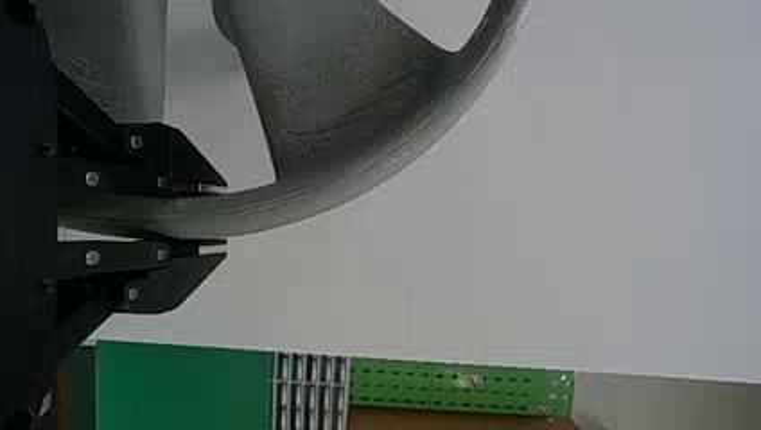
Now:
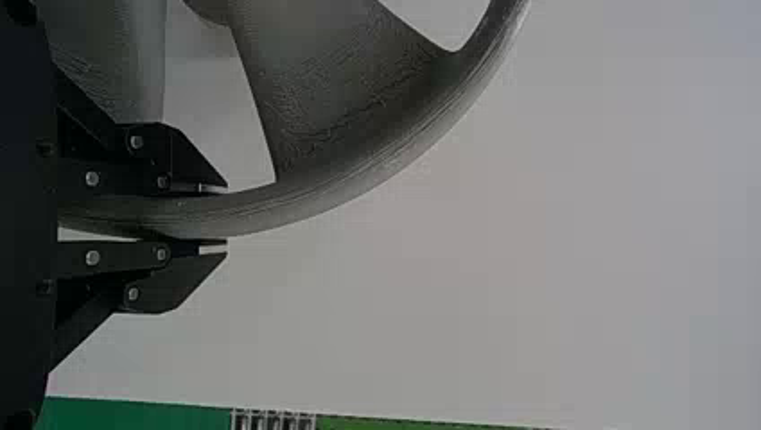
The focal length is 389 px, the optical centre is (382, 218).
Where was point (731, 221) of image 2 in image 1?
[695, 187]
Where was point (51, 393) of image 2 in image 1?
[141, 339]
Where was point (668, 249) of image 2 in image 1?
[638, 214]
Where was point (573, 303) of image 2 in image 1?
[553, 262]
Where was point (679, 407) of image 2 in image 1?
[650, 349]
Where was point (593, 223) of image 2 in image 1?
[569, 193]
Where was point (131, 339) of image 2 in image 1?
[196, 298]
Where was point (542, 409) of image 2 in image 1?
[529, 351]
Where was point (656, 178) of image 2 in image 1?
[625, 153]
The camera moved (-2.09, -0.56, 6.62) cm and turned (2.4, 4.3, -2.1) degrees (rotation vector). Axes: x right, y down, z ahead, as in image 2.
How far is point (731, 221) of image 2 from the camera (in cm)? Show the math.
Match in image 1: (695, 187)
Lens distortion: small
Corrected for the turn = (695, 187) rotated by (-2.4, -4.3, 2.1) degrees = (650, 215)
Parallax in x = 650 - 731 = -81 px
Pixels from centre = 650 - 382 = 268 px
Depth = (focal length * move right - pixels from centre * move ahead) / parallax = (389 * (-2.09) - 268 * 6.62) / (-81) = (-813.01 - 1774.16) / (-81) = -2587.17 / (-81) = 31.9 cm
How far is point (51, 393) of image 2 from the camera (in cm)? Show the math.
Match in image 1: (141, 339)
Lens distortion: small
Corrected for the turn = (141, 339) rotated by (-2.4, -4.3, 2.1) degrees = (90, 354)
Parallax in x = 90 - 51 = 39 px
Pixels from centre = 90 - 382 = -292 px
Depth = (focal length * move right - pixels from centre * move ahead) / parallax = (389 * (-2.09) - (-292) * 6.62) / 39 = (-813.01 - (-1933.04)) / 39 = 1120.03 / 39 = 28.7 cm
